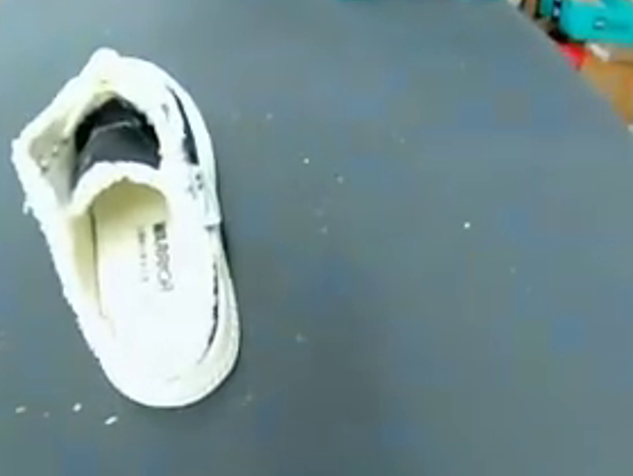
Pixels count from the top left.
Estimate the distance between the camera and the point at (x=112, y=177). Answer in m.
Depth: 0.209 m.
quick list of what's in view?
a white and black shoe with fleecy trim, a dark grey surface, some small white specks, and teal, red and brown clutter in the top right corner
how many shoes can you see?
just one
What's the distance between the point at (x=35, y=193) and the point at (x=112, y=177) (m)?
Roughly 0.039 m.
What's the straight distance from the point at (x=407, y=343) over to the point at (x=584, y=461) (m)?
~0.129 m
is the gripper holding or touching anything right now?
no gripper visible, nothing seen being held
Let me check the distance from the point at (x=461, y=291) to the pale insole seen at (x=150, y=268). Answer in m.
I get 0.182 m.
